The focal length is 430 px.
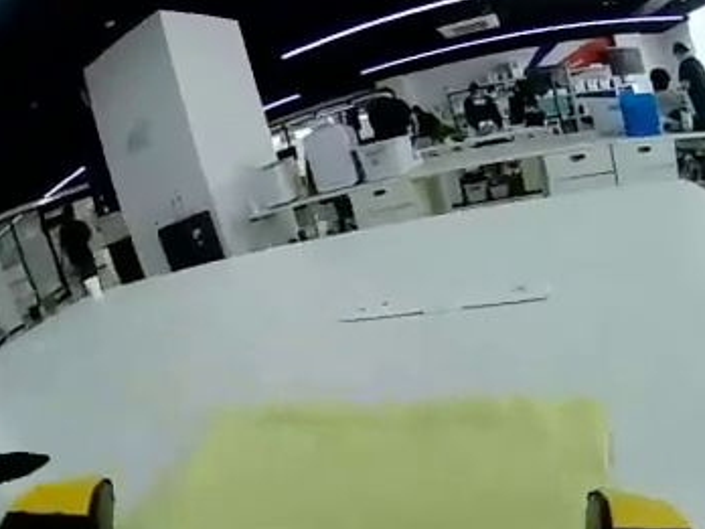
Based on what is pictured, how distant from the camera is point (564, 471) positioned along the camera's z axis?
0.24 m

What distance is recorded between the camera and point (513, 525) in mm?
212

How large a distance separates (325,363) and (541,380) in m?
0.25

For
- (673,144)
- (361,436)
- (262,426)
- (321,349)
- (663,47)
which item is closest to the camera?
(361,436)

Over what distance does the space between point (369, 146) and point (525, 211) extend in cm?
160.4

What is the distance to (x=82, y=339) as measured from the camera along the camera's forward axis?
95.5cm

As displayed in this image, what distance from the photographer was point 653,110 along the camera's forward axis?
1868 mm

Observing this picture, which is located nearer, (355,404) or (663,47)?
(355,404)

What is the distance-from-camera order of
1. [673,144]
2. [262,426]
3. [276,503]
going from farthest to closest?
1. [673,144]
2. [262,426]
3. [276,503]

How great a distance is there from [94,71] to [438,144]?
3877 mm

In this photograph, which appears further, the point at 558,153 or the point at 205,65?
the point at 205,65

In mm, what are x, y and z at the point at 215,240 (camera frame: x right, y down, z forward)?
(-916, -169, 2764)

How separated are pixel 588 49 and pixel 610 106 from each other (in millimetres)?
4538

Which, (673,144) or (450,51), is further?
(450,51)

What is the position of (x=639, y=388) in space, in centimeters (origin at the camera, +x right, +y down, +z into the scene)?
(24.1, 10.0, 28.8)

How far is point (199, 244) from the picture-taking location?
8.928 ft

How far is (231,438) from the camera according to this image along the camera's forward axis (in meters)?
0.38

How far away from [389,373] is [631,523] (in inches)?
14.70

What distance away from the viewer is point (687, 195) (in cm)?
72.8

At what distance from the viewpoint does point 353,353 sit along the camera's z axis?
508 mm

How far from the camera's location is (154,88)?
8.642ft

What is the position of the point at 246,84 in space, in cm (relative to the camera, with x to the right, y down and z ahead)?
(-85.4, -147.9, 318.6)

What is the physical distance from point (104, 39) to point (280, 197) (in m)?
2.16
